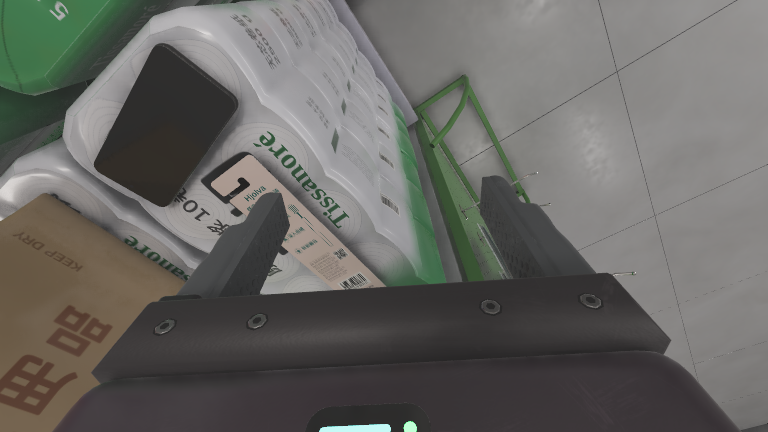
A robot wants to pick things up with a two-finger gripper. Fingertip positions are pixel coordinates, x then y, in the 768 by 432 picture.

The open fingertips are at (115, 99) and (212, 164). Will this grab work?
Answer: Yes

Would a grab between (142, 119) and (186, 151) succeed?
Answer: No

